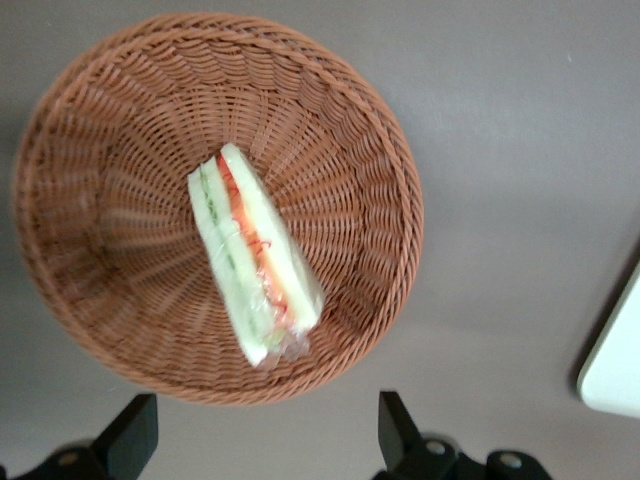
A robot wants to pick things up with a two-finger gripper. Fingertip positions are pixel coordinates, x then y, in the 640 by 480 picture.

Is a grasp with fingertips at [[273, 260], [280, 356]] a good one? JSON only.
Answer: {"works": false, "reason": "slips"}

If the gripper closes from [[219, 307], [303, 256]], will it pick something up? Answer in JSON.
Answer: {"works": true}

